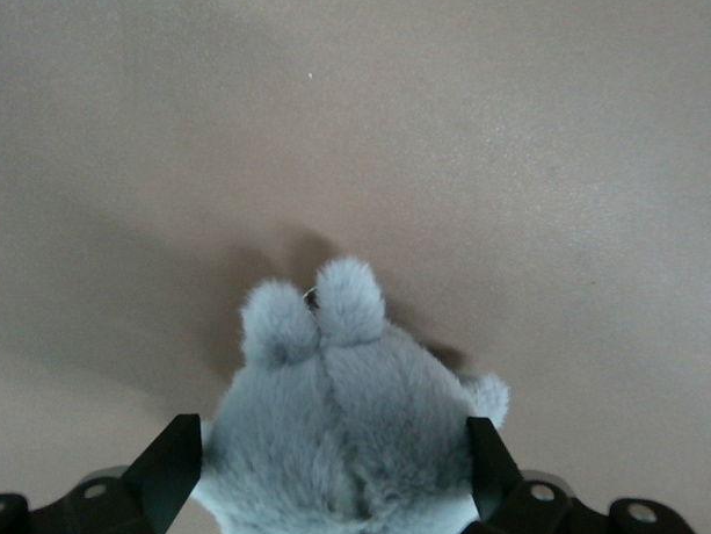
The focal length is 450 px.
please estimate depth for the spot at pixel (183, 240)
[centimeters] 15.4cm
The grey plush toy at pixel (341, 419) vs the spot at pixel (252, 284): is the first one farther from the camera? nope
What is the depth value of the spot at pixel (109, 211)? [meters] 0.149m
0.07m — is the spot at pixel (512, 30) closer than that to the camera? nope
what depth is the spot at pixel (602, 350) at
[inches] 7.1in
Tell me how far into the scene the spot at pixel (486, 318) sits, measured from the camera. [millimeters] 172mm
